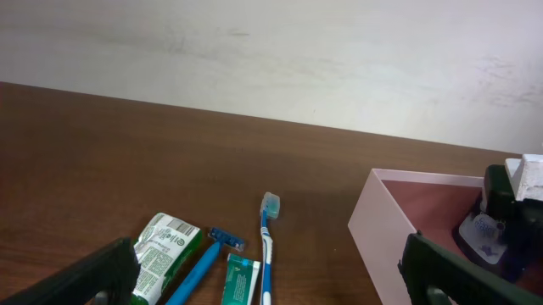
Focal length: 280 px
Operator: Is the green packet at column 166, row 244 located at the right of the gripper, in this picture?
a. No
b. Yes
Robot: a
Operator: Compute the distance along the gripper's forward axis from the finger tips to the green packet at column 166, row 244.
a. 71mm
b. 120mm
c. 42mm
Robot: b
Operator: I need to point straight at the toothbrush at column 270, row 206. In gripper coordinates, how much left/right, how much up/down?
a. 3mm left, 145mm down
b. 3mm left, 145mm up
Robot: a
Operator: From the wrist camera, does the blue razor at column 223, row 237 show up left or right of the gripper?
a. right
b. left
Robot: b
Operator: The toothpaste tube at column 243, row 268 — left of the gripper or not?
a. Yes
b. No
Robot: a
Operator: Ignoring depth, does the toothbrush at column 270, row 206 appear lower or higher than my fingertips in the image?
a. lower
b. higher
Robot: b
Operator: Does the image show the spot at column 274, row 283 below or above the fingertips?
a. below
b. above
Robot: a
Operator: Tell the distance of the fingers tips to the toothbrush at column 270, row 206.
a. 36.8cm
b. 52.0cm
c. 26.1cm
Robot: c
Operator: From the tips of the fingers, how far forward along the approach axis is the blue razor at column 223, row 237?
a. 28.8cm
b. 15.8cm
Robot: b
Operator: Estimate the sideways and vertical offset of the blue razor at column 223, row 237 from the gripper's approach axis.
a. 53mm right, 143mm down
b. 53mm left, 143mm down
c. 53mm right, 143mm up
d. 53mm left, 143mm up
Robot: b
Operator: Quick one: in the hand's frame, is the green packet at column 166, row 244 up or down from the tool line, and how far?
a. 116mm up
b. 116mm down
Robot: b
